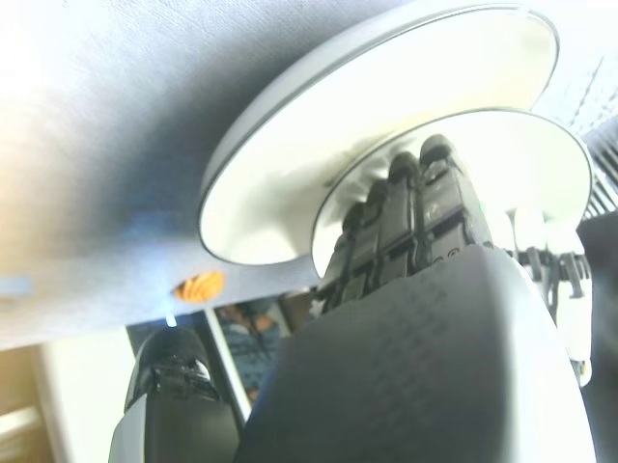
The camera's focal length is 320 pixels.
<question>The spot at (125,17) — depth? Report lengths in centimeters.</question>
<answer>7.9 centimetres</answer>
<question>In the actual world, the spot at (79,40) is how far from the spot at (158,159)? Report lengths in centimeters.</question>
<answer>5.3 centimetres</answer>
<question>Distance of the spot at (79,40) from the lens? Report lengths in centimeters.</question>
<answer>7.8 centimetres</answer>
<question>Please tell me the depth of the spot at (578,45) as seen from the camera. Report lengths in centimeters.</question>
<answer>19.1 centimetres</answer>
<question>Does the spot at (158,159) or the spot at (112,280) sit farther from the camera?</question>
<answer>the spot at (112,280)</answer>
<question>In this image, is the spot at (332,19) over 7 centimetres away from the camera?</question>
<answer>yes</answer>
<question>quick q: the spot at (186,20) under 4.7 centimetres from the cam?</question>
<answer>no</answer>
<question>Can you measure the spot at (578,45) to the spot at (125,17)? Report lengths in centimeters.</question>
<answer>24.3 centimetres</answer>
